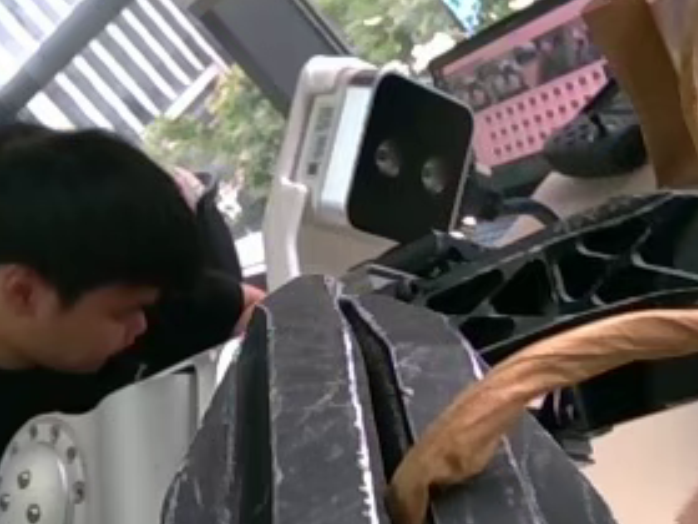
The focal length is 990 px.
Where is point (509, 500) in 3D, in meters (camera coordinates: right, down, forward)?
(0.010, 0.015, 0.065)

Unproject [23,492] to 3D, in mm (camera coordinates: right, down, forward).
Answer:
(-92, 65, 276)

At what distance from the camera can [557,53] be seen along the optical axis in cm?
104.7

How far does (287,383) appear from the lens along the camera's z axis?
2.89 inches

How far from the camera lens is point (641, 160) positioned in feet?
2.50

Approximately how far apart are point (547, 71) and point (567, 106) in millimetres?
45

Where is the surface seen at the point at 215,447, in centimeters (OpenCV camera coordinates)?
(-1.0, 1.3, 7.1)

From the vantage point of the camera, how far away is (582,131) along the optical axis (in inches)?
31.13

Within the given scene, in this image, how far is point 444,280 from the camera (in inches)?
7.52

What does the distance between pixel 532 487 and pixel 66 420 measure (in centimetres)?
23.6

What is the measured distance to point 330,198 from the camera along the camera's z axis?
0.23 m

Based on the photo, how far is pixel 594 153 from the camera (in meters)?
0.77

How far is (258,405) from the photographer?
72 millimetres

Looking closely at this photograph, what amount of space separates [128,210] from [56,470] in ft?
1.81

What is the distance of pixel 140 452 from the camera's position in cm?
25.5
